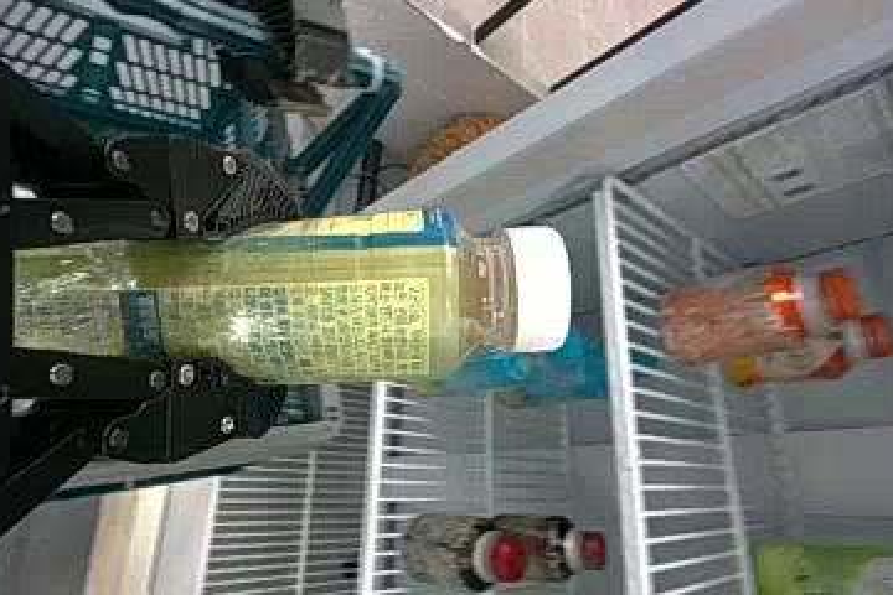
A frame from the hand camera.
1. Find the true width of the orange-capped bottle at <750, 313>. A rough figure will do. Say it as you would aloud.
Six centimetres
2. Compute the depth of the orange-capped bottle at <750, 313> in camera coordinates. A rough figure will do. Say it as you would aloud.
Thirty-nine centimetres
